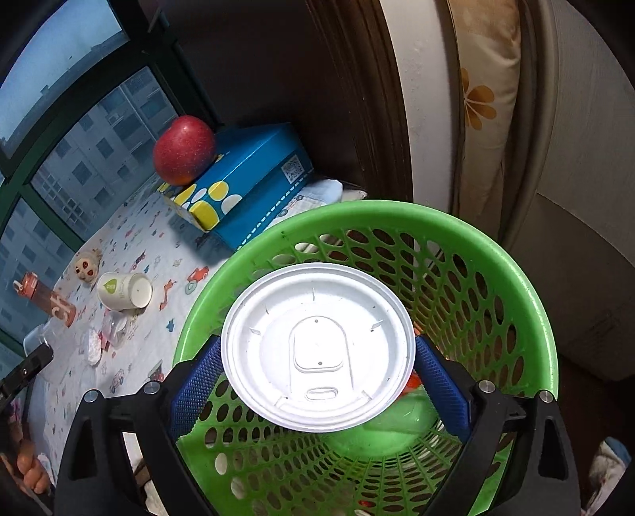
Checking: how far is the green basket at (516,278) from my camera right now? That's 11.7 cm.
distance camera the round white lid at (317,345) About 12.1 cm from the camera.
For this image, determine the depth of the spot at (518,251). Maybe 40.3 cm.
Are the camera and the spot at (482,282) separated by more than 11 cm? Yes.
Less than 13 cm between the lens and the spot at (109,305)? No.
